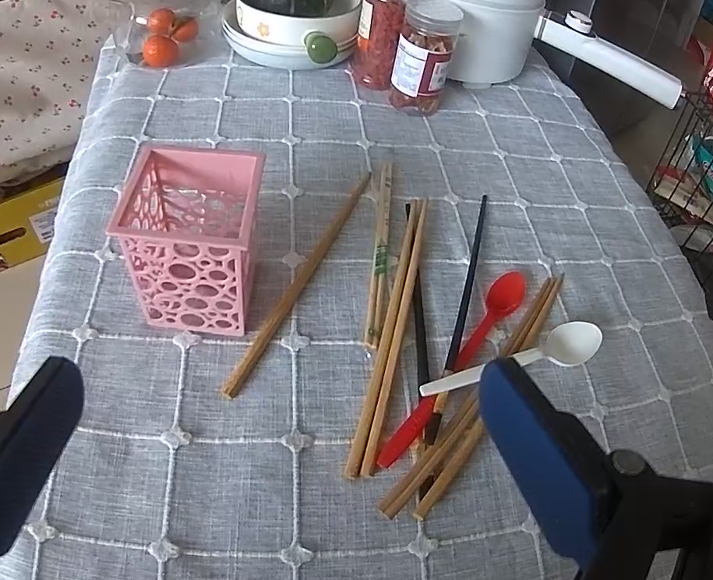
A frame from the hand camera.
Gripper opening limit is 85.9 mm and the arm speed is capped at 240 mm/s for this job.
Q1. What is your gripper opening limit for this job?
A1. 85.9 mm

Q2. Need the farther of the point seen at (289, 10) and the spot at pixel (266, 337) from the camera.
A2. Comparing how far the point seen at (289, 10) and the spot at pixel (266, 337) are from the camera, the farther is the point seen at (289, 10).

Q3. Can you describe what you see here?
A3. A cloth-covered table holds scattered utensils and an openwork plastic basket, with fruit, dishes, jars and a white pot towards the back, and two dark gripper fingers in the foreground.

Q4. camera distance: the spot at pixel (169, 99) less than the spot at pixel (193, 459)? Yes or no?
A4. no

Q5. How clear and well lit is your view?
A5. The view is fairly evenly lit and mostly clear, though a little soft in fine detail.

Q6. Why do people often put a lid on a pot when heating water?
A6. A lid keeps heat and steam in, so the water boils sooner.

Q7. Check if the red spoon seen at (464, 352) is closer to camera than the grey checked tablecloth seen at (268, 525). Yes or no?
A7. no

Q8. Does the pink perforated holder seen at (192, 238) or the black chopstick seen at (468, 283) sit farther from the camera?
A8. When the pink perforated holder seen at (192, 238) and the black chopstick seen at (468, 283) are compared by camera distance, the farther is the black chopstick.

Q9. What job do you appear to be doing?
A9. Probably tidying utensils into a holder

